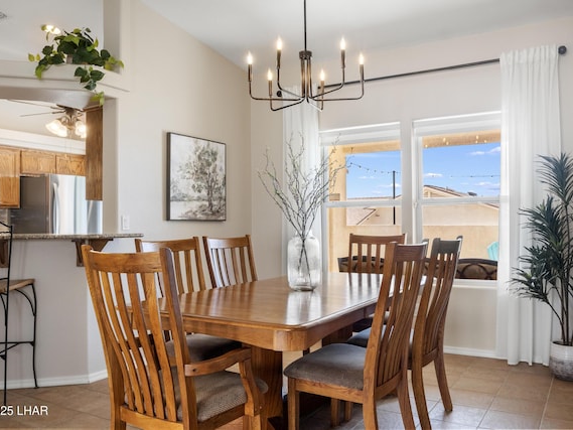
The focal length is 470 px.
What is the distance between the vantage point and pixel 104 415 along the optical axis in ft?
9.02

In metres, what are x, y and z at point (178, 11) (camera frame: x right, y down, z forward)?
(-0.90, -1.70, 3.92)

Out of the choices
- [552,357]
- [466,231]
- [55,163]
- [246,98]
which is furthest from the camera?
[55,163]

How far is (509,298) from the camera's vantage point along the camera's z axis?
365 centimetres

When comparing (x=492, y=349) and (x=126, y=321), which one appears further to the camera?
(x=492, y=349)

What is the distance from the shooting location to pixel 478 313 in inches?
154

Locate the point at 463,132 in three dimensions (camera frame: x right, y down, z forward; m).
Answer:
(1.58, -0.74, 4.11)

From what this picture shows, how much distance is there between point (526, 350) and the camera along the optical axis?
11.8 feet

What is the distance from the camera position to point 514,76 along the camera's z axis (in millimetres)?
3688

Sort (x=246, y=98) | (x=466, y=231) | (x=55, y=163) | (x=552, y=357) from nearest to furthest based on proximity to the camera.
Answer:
(x=552, y=357) < (x=466, y=231) < (x=246, y=98) < (x=55, y=163)

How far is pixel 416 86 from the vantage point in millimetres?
4180

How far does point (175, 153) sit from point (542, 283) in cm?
314

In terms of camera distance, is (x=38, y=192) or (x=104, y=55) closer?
(x=104, y=55)

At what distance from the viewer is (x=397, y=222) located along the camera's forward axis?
4387 millimetres

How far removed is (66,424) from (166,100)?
2609 mm

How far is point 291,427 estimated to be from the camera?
210cm

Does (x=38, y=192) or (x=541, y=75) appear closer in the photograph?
(x=541, y=75)

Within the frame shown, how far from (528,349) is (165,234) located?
3.09 m

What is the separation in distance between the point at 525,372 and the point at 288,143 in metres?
2.89

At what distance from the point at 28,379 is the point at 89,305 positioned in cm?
61

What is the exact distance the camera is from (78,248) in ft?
10.9

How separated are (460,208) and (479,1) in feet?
5.52

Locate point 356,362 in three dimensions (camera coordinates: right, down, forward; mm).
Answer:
(309, 645, 2031)
